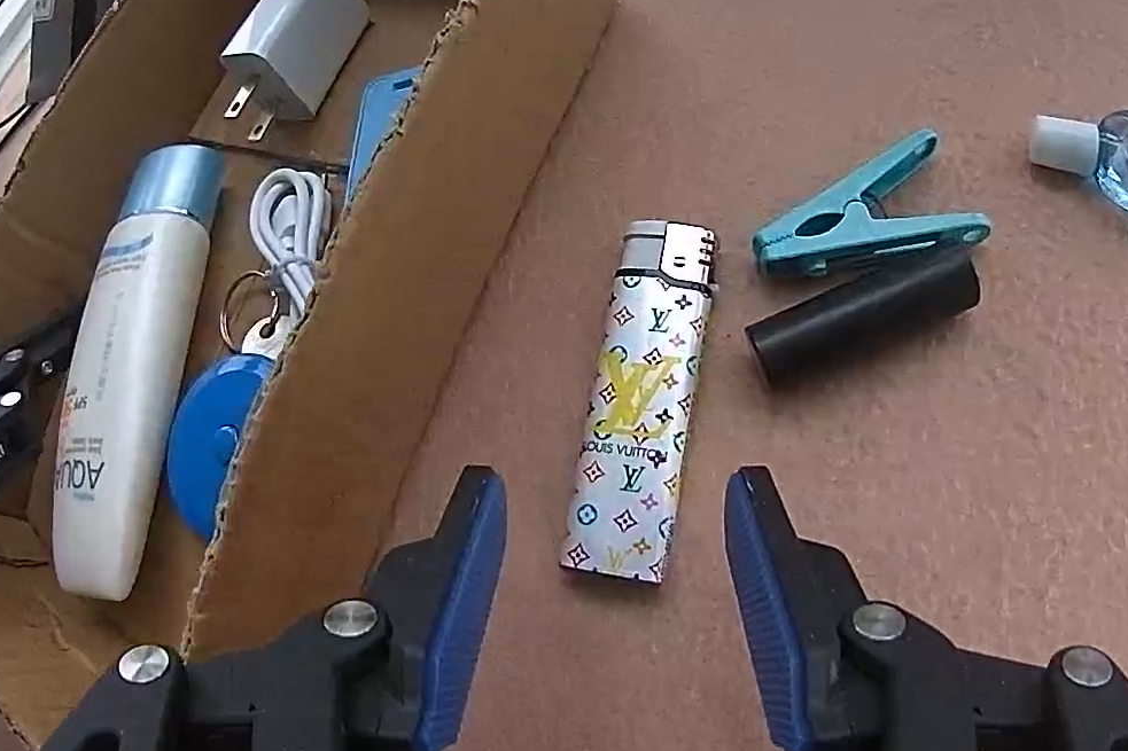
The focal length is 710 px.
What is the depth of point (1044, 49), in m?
0.168
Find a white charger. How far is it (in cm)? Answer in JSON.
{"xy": [295, 41], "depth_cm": 19.2}
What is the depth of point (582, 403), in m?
0.162
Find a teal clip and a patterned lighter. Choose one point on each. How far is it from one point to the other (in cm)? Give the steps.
Teal clip: at (863, 208), depth ≈ 15.2 cm
Patterned lighter: at (639, 403), depth ≈ 14.8 cm
Difference in the image plane ≈ 6.6 cm
Depth difference = 15.2 - 14.8 = 0.4 cm
Straight-line distance = √(difference in the image plane² + depth difference²) = √(6.6² + 0.4²) = 6.6 cm
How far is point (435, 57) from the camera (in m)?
0.127
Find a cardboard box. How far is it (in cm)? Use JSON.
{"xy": [542, 1], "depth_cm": 15.7}
